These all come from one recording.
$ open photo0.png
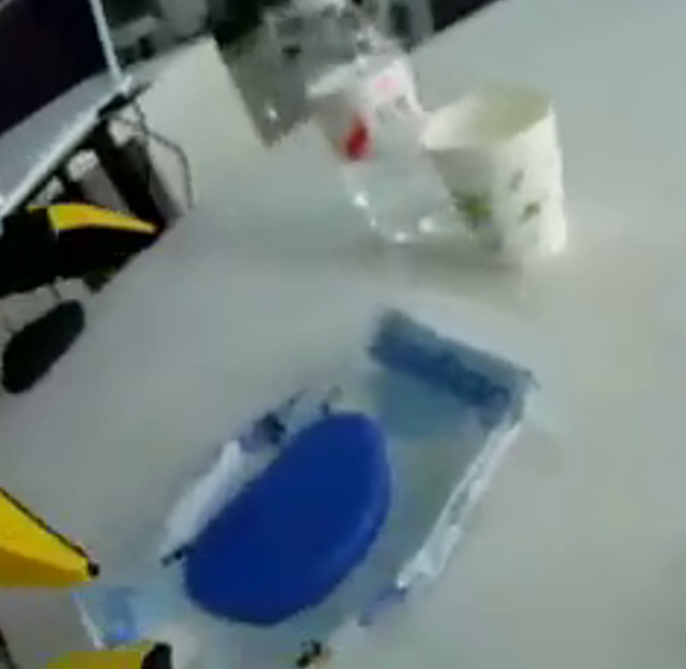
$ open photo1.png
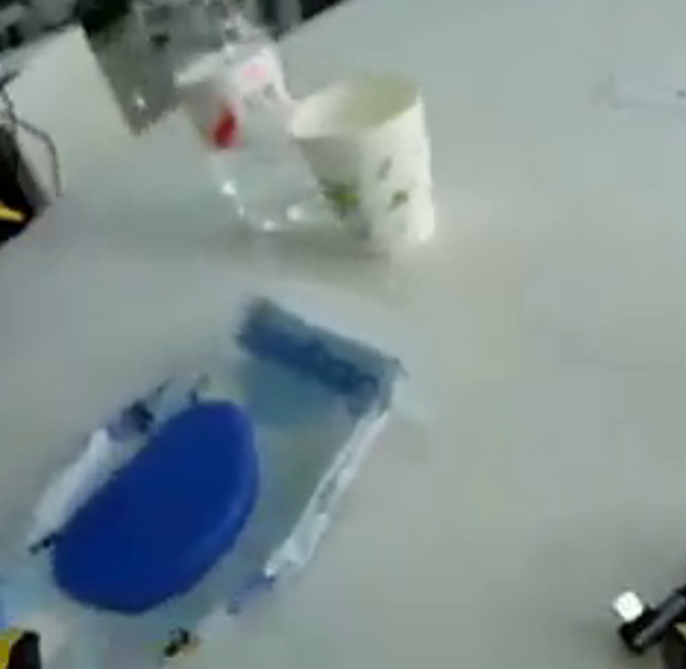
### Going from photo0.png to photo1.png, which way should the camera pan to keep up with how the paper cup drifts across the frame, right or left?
left

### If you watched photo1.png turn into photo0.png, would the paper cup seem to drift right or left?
right

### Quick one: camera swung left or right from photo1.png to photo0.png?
left

